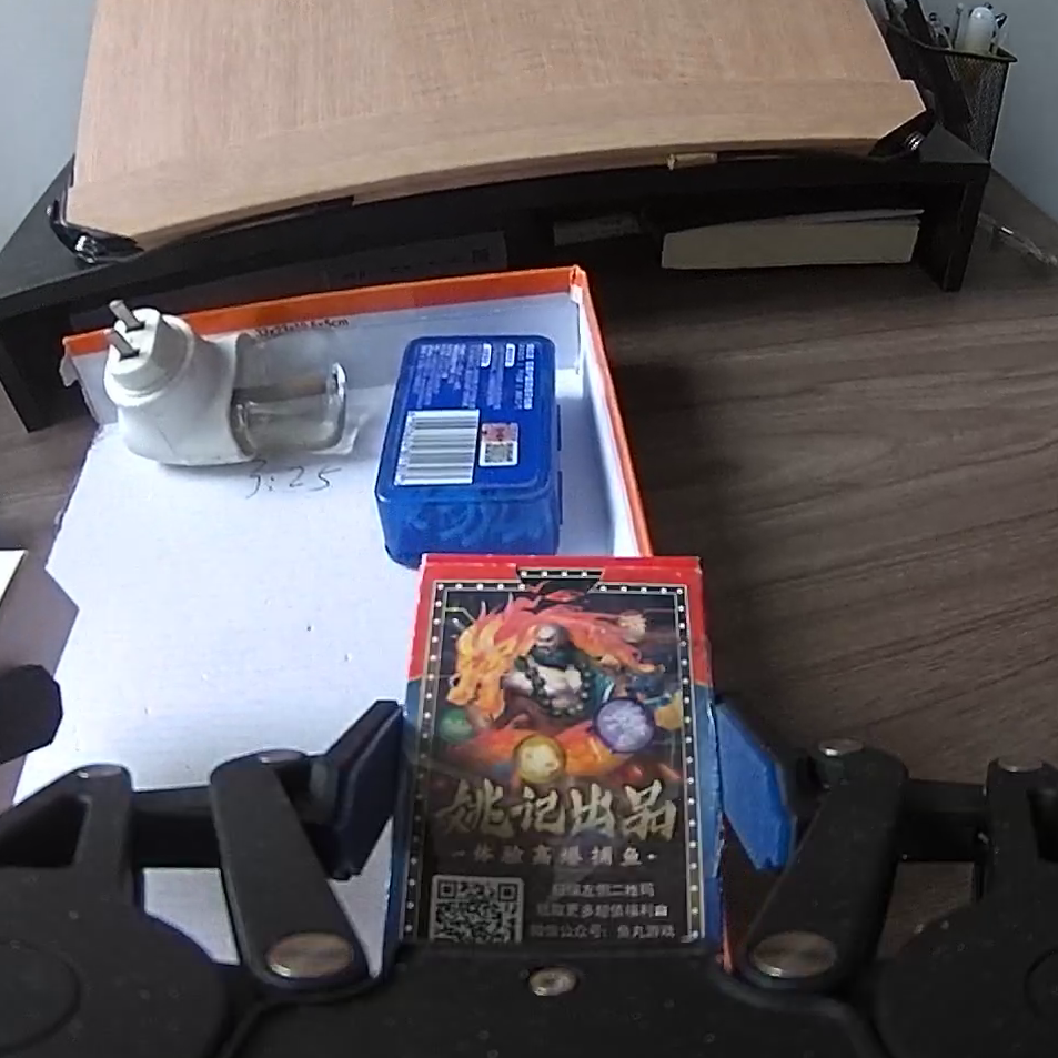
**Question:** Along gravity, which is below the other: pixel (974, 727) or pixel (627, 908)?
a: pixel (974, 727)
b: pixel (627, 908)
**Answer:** a

